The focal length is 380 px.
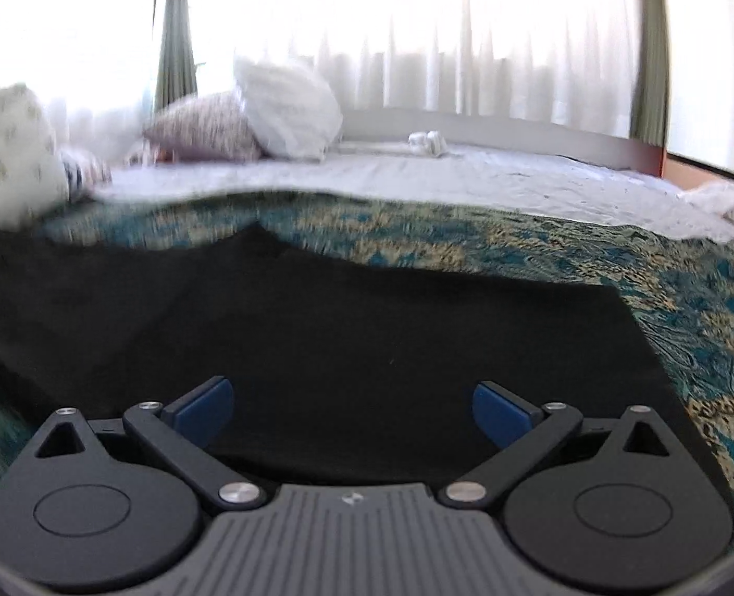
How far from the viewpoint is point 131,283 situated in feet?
0.930

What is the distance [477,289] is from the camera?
298 millimetres

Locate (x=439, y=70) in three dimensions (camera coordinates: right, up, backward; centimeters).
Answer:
(31.0, 94.1, -139.5)

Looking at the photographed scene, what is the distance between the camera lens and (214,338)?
0.230 m

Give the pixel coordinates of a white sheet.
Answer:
[463,178]

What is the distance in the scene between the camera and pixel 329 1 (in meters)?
1.323

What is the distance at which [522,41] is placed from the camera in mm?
1284

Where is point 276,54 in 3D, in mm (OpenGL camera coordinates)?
(-397, 1083, -1453)

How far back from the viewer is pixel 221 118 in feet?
3.296

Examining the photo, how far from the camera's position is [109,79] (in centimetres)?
120.6

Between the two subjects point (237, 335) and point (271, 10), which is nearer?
point (237, 335)

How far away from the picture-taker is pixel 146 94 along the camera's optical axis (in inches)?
56.14

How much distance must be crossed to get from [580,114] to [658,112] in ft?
1.273

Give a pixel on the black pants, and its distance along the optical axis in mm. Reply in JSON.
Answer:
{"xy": [306, 340], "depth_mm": 236}

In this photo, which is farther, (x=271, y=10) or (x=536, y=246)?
(x=271, y=10)

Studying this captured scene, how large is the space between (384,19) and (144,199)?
1.318 m

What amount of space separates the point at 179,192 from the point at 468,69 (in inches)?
50.67

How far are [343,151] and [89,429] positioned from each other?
1.235 metres
